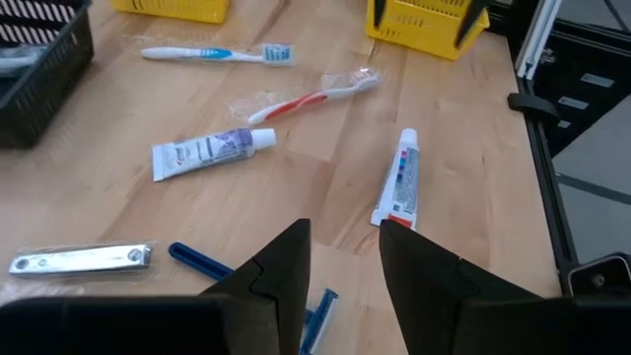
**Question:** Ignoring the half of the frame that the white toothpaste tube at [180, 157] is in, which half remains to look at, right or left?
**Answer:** Right.

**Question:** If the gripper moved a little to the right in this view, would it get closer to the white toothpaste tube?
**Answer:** No.

